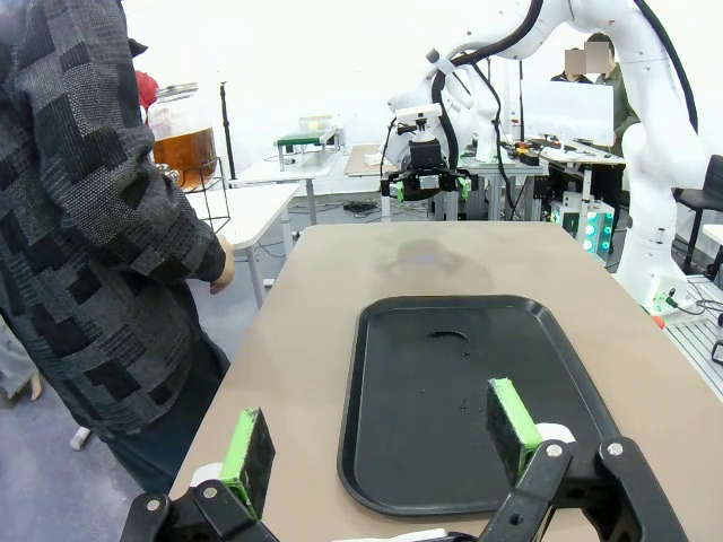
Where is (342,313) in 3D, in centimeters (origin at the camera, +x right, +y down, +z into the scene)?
(-2.8, 5.1, 57.8)

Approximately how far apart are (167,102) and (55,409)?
154.9 centimetres

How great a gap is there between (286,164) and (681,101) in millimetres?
2234

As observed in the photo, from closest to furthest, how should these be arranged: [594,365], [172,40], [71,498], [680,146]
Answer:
1. [594,365]
2. [680,146]
3. [71,498]
4. [172,40]

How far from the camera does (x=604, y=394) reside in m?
0.388

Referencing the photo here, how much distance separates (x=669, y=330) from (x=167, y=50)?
12.869 ft

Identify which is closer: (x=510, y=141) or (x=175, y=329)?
(x=175, y=329)

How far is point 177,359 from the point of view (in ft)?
1.590

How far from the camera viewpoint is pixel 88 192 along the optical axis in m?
0.310

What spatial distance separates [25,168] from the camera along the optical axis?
0.301 m

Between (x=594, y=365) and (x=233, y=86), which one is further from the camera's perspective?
(x=233, y=86)

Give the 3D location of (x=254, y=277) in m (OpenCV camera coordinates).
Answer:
(-0.316, -0.001, 1.172)

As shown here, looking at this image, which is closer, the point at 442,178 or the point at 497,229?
the point at 442,178

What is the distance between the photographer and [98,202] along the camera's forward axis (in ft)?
1.044

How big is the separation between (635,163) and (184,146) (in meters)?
0.977

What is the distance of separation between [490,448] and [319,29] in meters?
3.484

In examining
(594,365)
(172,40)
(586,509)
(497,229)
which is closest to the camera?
(586,509)

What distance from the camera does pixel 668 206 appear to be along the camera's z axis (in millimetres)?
652

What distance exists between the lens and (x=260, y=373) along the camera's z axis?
46.3 cm

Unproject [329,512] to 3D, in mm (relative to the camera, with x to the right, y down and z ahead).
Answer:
(-27, 192, 296)

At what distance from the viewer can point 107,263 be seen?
0.377 metres

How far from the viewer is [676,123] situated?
538 mm

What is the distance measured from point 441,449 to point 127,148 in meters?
0.413
